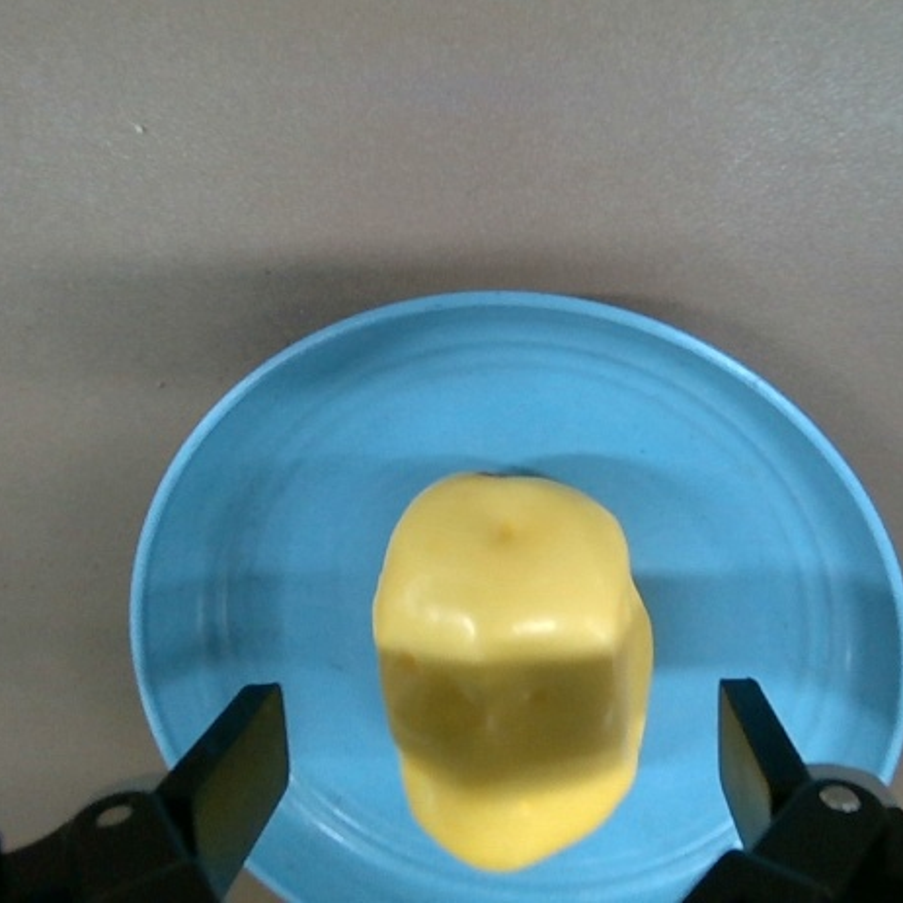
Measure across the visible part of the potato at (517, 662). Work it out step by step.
True size ~ 9.2 cm
Edge pixels: (486, 476), (549, 855)
Size in pixels = sqrt((549 - 486)**2 + (855 - 476)**2) = 384 px
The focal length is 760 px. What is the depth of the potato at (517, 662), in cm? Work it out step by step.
Distance from the camera = focal length * true size / size in pixels = 760 * 9.2 / 384 = 18.2 cm
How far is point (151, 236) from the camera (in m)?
0.198
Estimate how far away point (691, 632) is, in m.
0.204
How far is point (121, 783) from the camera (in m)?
0.243
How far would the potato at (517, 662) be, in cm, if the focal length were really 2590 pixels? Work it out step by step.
Distance from the camera = focal length * true size / size in pixels = 2590 * 9.2 / 384 = 62.1 cm
